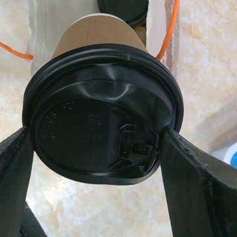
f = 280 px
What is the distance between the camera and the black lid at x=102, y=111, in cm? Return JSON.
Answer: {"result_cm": 13.1}
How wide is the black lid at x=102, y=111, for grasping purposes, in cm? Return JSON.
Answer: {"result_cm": 8.3}
